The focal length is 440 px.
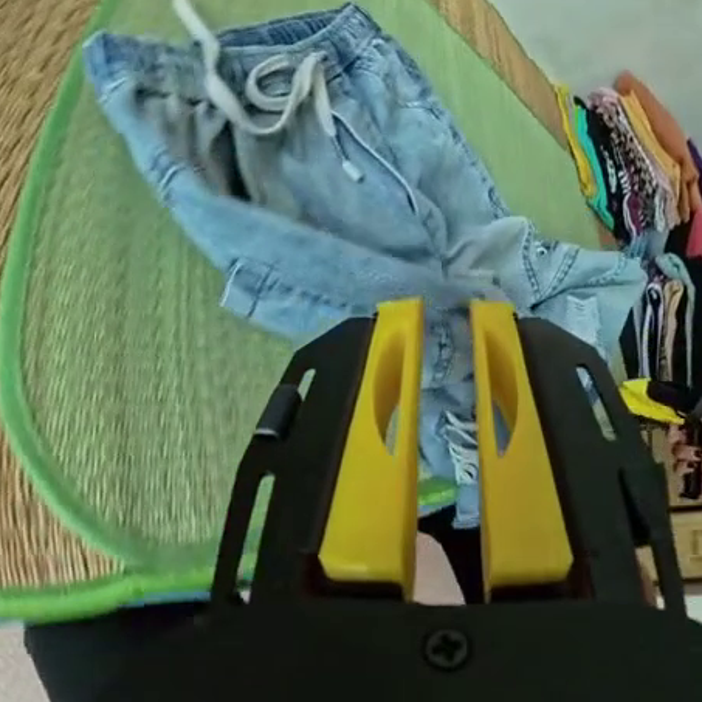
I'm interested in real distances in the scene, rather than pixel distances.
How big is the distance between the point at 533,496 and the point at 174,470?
0.179m

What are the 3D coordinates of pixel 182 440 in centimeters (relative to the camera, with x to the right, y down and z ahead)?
(-8.3, 4.3, 20.6)

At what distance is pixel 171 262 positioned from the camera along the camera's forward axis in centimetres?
21.4

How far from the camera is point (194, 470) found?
0.207m

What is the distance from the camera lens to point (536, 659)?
0.044 metres

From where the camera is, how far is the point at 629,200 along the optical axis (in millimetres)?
872

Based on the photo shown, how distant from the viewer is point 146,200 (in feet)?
0.678

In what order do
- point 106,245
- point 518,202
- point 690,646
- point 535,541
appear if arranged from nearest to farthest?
point 690,646 → point 535,541 → point 106,245 → point 518,202

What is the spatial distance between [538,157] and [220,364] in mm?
754

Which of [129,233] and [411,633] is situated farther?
[129,233]

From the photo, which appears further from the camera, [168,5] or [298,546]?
[168,5]

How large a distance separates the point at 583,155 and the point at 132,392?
1.107 meters

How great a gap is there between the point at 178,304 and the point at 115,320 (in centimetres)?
3.5

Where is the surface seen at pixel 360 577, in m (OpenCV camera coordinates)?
(0.000, 0.036, 0.065)

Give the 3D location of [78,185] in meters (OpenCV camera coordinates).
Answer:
(-0.131, -0.073, 0.178)

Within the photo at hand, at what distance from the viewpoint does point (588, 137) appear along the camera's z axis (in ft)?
2.997

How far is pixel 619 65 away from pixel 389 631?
131.5cm

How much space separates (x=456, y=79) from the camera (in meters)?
0.536

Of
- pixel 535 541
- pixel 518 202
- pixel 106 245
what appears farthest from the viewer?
pixel 518 202

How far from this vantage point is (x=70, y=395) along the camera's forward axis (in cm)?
17.2

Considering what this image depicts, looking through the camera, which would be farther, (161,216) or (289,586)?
(161,216)

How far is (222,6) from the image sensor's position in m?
0.264

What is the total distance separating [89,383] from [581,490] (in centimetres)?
19.2
